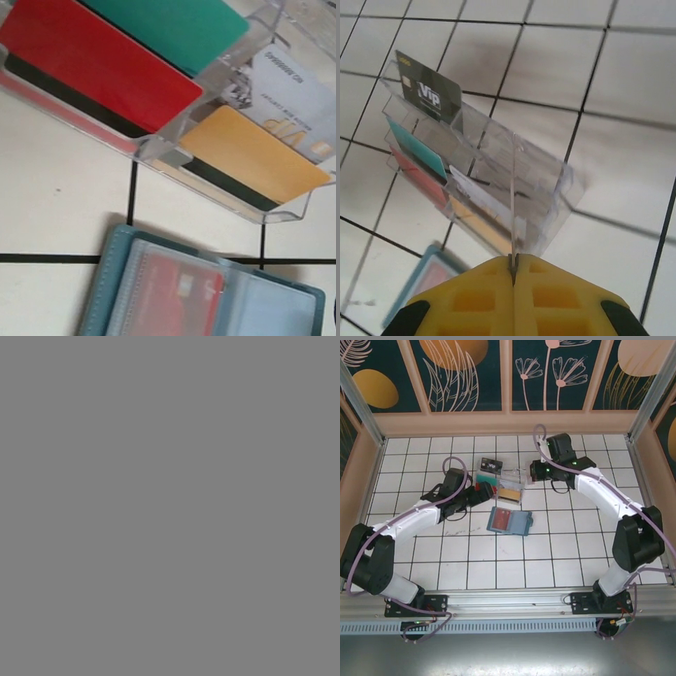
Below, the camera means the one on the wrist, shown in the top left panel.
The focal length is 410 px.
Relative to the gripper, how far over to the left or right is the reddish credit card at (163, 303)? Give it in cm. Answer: Close to 1.3 centimeters to the right.
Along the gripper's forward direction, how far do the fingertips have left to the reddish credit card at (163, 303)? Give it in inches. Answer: 3.0 inches or so.
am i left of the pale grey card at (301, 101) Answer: yes
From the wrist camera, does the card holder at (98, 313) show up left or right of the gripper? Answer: Confirmed: left.
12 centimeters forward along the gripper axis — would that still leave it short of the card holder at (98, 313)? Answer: no
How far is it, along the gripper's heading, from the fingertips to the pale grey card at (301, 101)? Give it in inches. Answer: That'd be 4.6 inches.
